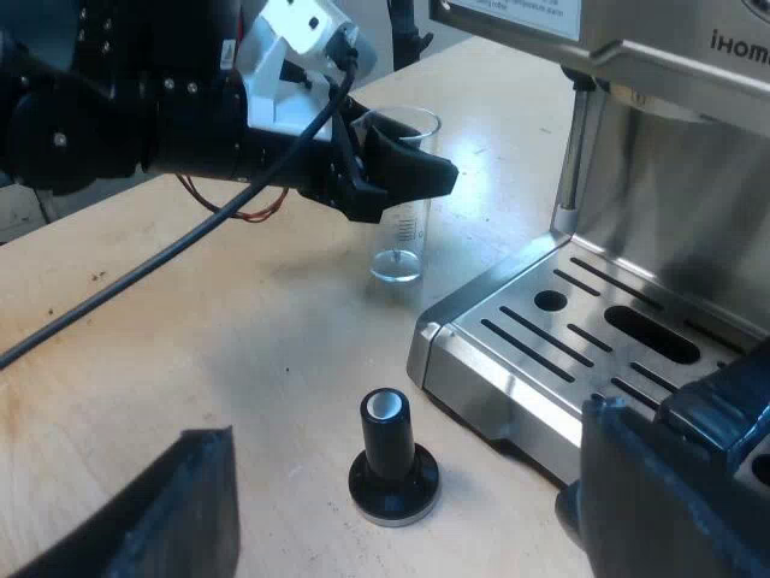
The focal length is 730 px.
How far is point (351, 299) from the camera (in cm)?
53.1
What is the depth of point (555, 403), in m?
0.374
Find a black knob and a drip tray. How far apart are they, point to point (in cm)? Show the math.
Black knob: pixel (394, 475), depth: about 38.3 cm
Drip tray: pixel (579, 328), depth: about 41.1 cm
Difference in the image plane: about 12.8 cm
Depth difference = 41.1 - 38.3 = 2.8 cm
Distance = sqrt(difference in the image plane^2 + depth difference^2) = sqrt(12.8^2 + 2.8^2) = 13.1 cm
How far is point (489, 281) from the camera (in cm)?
45.2
